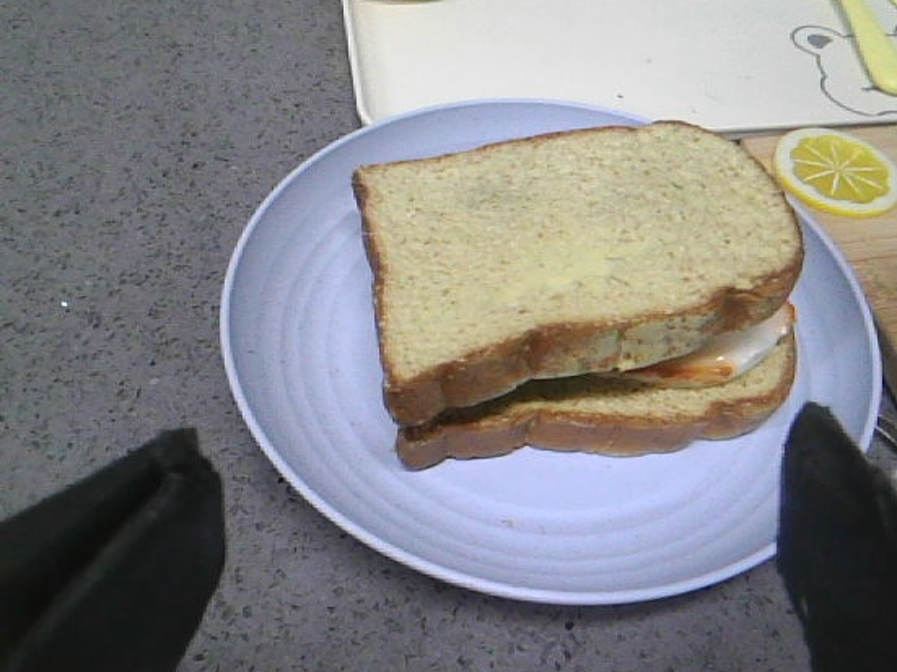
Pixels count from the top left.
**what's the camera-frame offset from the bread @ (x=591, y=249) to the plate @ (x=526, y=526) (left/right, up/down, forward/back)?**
left by 2.1 cm, down by 8.6 cm, back by 0.5 cm

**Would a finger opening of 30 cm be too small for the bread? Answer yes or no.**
no

